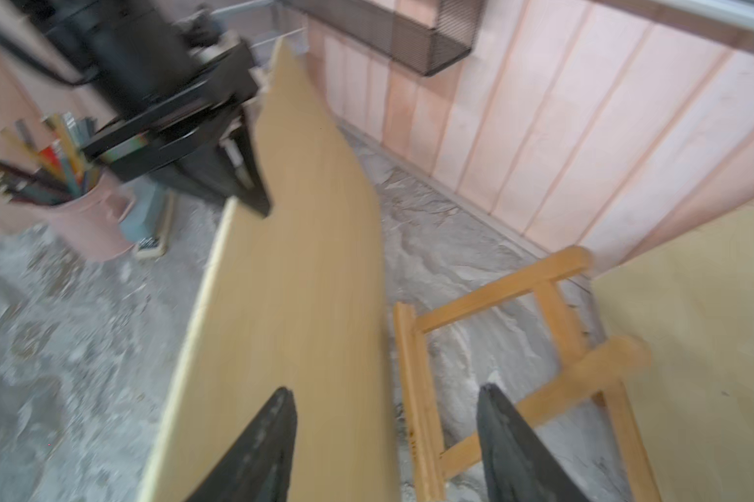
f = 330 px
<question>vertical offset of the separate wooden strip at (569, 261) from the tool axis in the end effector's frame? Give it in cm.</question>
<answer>Down by 6.1 cm</answer>
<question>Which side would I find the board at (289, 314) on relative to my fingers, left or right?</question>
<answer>Left</answer>
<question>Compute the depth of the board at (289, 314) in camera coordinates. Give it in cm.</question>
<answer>24.4 cm</answer>
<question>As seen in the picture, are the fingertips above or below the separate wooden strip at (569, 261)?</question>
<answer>Below</answer>
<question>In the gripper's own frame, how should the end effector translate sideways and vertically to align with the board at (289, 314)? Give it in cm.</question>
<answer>Left by 7.6 cm and down by 8.1 cm</answer>
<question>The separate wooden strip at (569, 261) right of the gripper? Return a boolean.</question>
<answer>True</answer>
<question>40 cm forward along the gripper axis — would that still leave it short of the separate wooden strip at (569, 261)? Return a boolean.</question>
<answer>False</answer>
